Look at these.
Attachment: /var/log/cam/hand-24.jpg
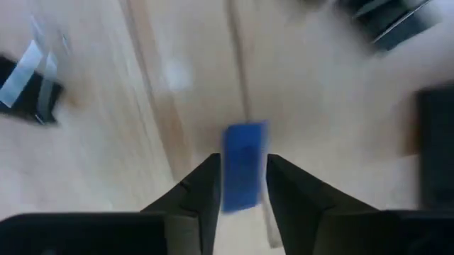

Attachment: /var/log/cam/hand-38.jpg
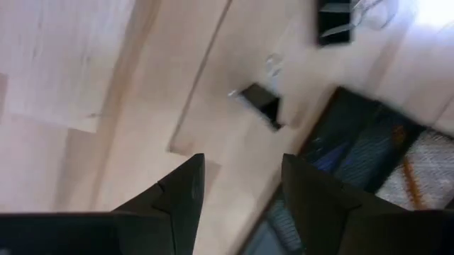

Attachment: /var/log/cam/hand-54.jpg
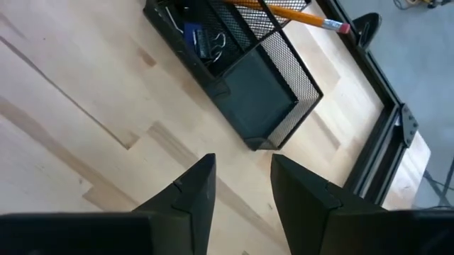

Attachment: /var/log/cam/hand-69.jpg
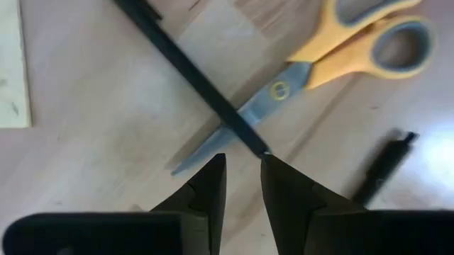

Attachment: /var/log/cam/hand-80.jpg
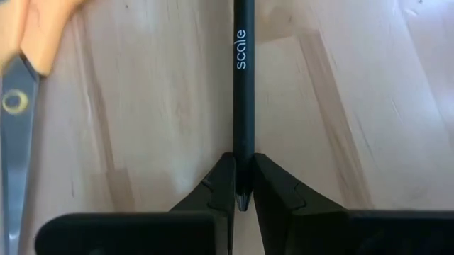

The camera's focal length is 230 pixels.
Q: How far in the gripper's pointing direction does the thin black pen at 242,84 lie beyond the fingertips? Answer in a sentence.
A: For the fingertips to be even with the thin black pen at 242,84, the arm must advance 0.6 cm.
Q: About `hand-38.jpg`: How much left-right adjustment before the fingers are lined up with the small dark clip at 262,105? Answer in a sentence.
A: Laterally, the small dark clip at 262,105 lies away from the gripper tips by 0.9 cm to the right.
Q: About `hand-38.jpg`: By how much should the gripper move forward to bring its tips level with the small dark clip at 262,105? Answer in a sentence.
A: The gripper's remaining advance to be level with the small dark clip at 262,105 is 2.6 cm.
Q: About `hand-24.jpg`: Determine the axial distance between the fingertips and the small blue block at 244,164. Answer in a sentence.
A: Projected onto the approach axis, the distance from the fingertips to the small blue block at 244,164 comes to 0.6 cm.
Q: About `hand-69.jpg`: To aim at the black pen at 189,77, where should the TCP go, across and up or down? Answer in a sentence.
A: Lining the jaws up with the black pen at 189,77 requires a translation of 3.0 cm to the left and 3.7 cm up.
